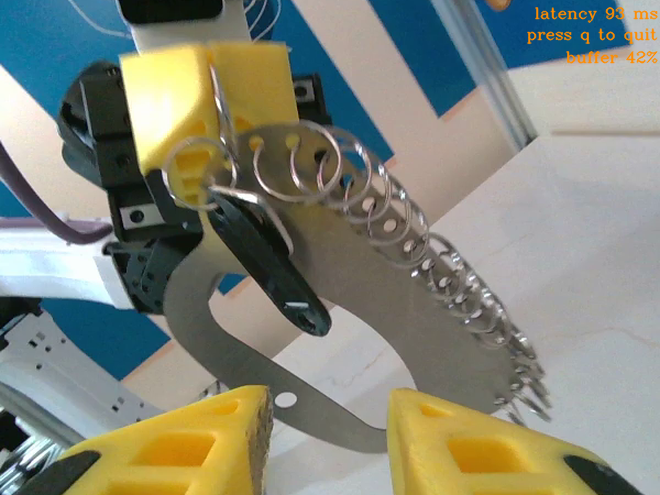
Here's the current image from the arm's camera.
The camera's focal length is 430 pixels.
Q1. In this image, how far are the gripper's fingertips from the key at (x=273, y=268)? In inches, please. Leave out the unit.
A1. 1.5

